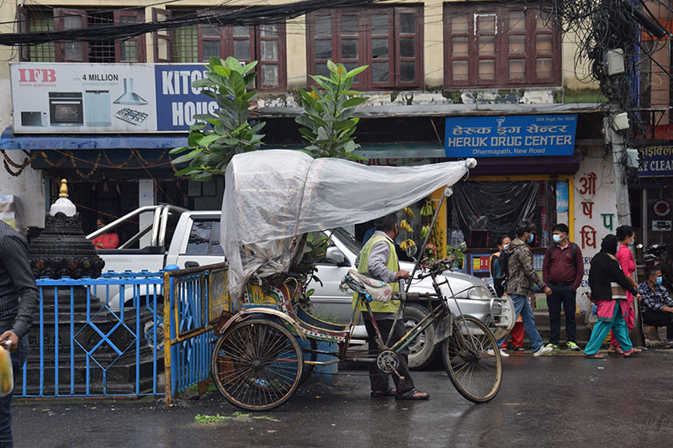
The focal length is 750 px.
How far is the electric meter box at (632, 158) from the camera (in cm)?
1191.4
